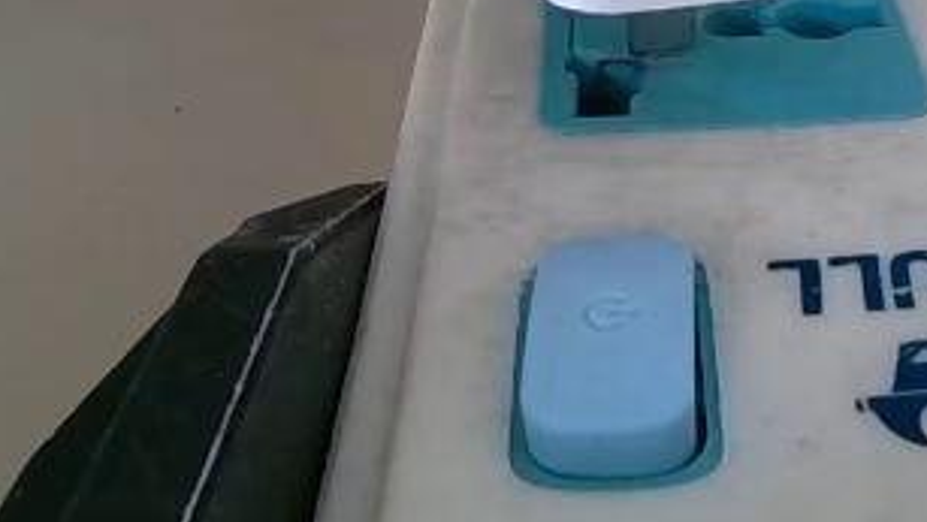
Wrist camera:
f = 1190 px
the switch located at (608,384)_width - 1.0 centimeters
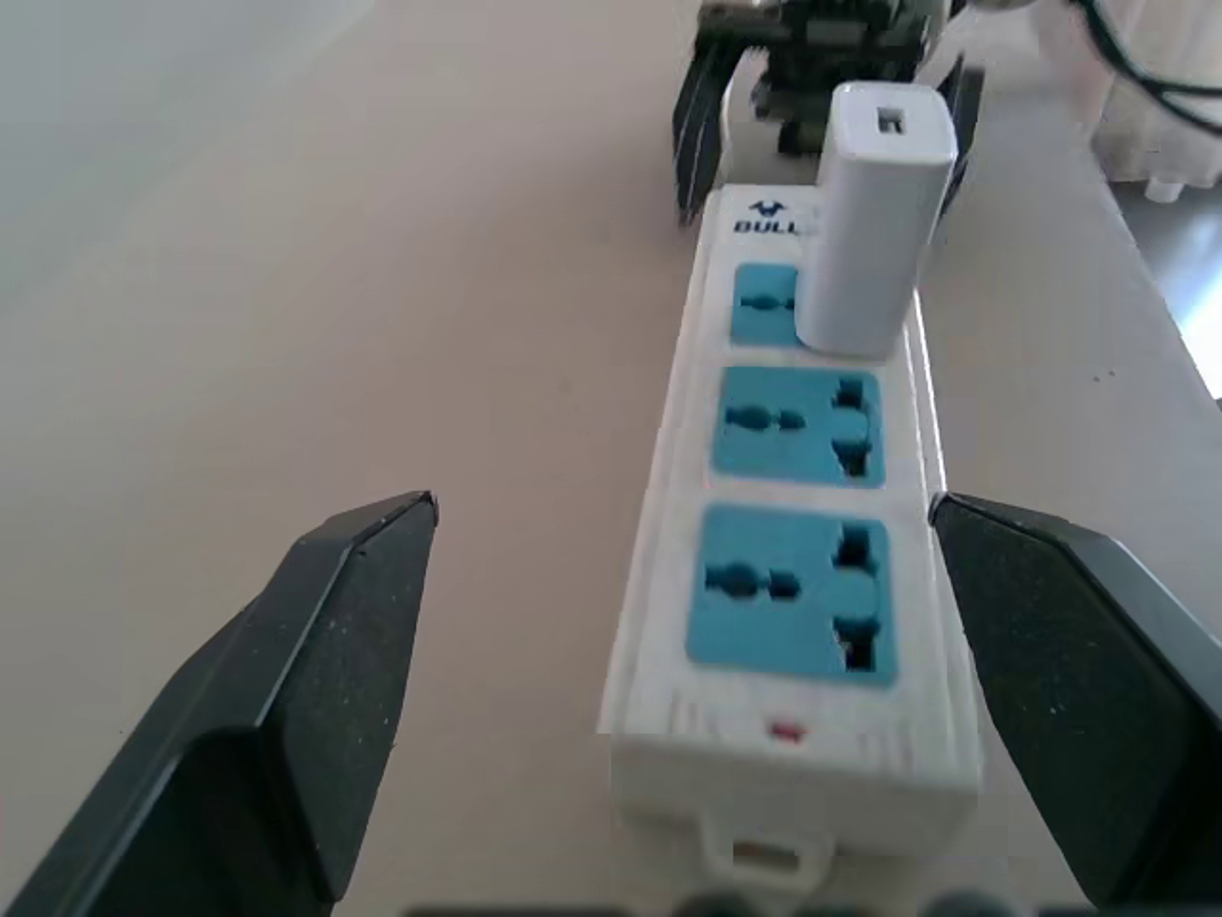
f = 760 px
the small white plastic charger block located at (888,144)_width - 2.0 centimeters
